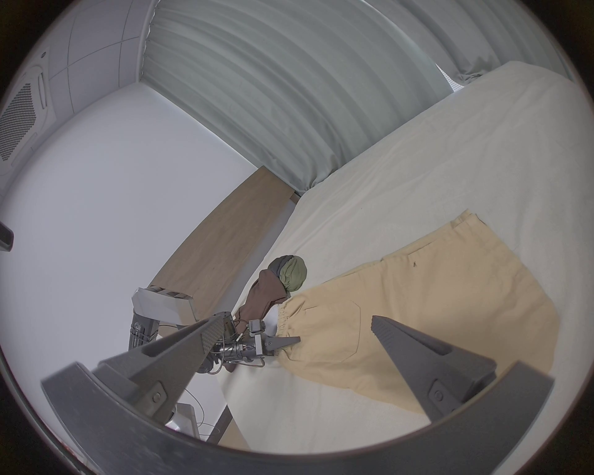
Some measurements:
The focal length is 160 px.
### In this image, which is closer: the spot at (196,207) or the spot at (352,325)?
the spot at (352,325)

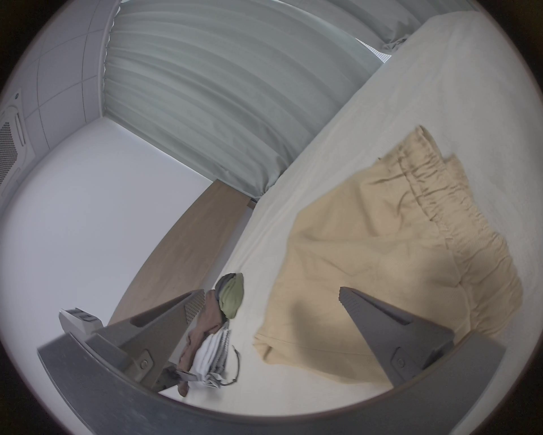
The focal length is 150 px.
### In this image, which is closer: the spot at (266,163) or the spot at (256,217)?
the spot at (256,217)

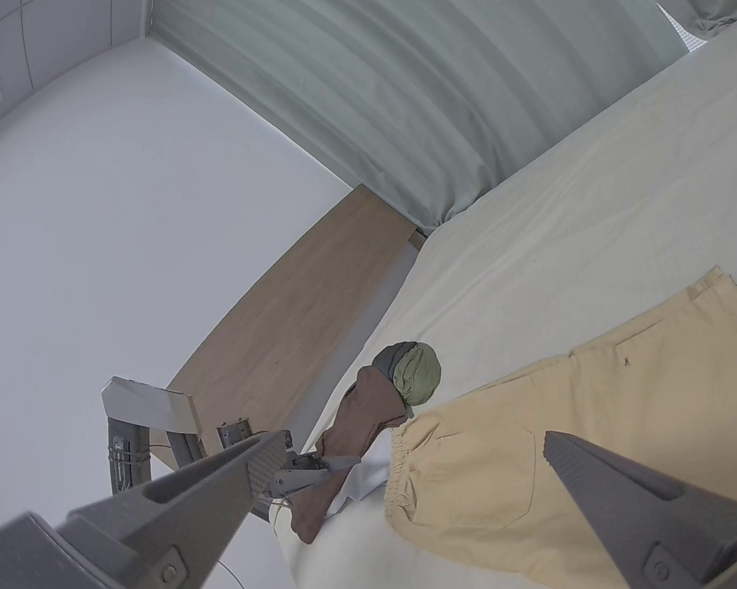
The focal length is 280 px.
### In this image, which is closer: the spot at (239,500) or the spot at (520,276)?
the spot at (239,500)

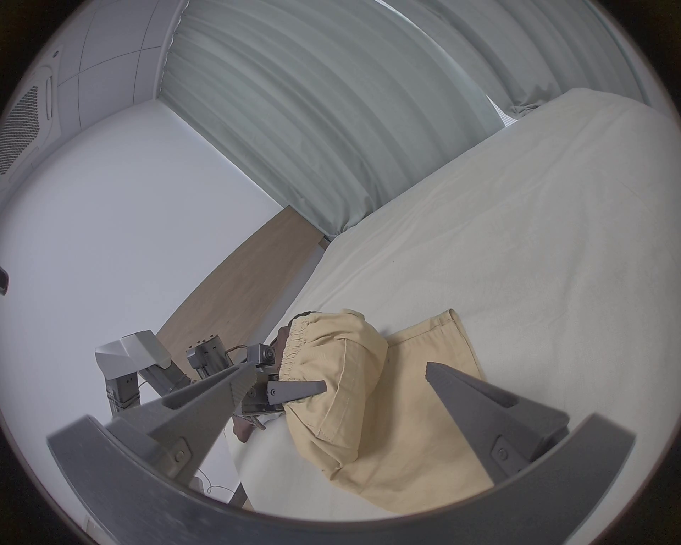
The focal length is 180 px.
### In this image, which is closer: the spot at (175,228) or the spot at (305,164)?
the spot at (175,228)

